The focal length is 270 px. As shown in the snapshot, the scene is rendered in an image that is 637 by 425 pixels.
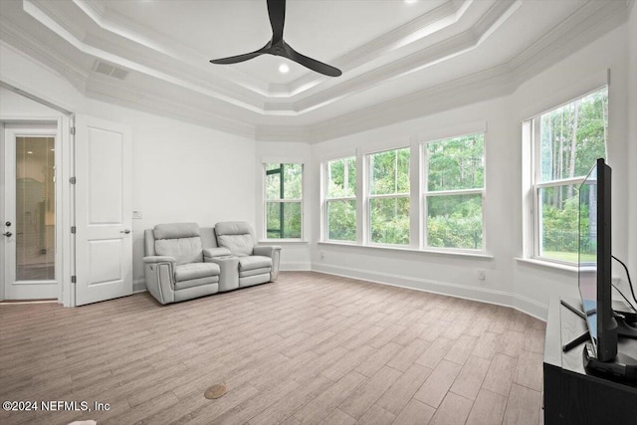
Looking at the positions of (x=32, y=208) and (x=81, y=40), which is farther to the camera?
(x=32, y=208)

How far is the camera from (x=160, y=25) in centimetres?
310

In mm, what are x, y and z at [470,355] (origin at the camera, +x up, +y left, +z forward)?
(-1152, -1220, 2207)

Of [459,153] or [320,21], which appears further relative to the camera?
[459,153]

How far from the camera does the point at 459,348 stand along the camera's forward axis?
232 centimetres

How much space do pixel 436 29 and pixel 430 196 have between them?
212cm

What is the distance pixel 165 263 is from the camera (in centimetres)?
342

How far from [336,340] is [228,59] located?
2.96 metres

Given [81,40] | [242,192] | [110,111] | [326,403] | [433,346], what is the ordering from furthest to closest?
[242,192] → [110,111] → [81,40] → [433,346] → [326,403]

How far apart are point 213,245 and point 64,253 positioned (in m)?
1.91

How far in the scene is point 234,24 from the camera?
307 cm

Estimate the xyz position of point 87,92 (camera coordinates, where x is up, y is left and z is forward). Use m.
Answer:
(1.61, 3.08, 3.66)

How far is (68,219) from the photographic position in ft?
11.3

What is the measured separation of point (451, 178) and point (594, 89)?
1.69 meters

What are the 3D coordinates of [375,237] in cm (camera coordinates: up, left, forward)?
(-43, -100, 479)

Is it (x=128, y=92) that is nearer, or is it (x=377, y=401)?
(x=377, y=401)

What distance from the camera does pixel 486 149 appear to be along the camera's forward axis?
3.57m

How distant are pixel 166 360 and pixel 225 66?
3687 millimetres

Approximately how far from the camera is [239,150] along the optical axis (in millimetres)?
5398

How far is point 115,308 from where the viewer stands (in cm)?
337

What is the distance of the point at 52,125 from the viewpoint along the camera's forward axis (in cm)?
385

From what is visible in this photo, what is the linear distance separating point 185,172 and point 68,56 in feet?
6.47

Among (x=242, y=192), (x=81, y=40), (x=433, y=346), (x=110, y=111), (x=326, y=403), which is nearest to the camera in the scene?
(x=326, y=403)
